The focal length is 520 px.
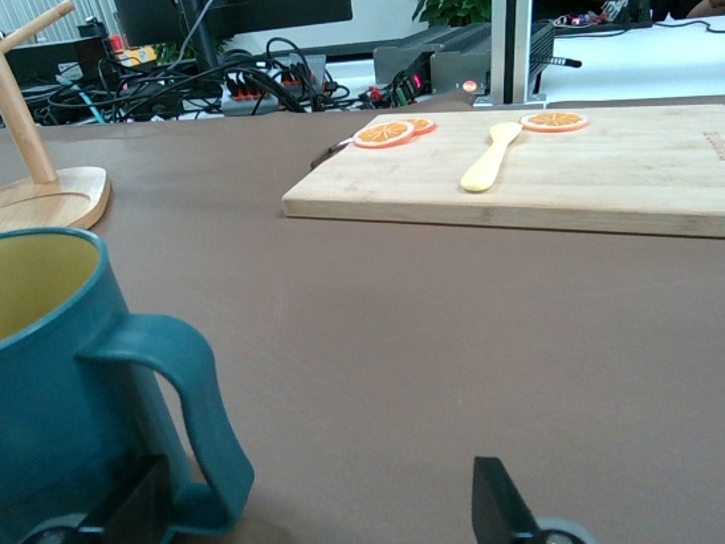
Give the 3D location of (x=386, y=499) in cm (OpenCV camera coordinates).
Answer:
(0.8, 7.9, 17.5)

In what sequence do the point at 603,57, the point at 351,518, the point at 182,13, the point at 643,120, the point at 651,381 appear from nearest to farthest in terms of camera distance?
the point at 351,518
the point at 651,381
the point at 643,120
the point at 603,57
the point at 182,13

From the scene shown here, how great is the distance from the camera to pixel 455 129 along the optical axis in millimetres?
496

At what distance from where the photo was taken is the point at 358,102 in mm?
747

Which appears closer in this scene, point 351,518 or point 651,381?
point 351,518

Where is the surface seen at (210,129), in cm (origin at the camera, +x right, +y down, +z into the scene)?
(-20.4, -19.0, 69.0)

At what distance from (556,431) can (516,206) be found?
0.18 metres

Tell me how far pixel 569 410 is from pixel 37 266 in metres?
0.20

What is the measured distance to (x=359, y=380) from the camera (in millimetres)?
231

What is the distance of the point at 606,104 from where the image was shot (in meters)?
0.57

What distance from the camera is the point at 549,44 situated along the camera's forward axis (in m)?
0.80

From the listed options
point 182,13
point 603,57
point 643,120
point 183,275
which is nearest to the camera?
point 183,275

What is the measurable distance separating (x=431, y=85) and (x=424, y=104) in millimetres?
107

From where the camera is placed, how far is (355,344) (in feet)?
0.83

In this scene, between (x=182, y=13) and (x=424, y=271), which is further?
(x=182, y=13)

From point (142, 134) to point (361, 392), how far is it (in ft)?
2.07

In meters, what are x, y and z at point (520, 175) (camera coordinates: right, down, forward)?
(0.114, -0.069, 0.376)

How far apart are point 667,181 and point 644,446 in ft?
0.73

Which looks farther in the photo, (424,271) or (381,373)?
(424,271)

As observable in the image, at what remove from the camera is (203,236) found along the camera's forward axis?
1.269ft

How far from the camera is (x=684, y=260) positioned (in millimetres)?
285

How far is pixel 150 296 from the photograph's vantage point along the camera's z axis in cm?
31.9

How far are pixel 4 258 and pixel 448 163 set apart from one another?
1.055 ft
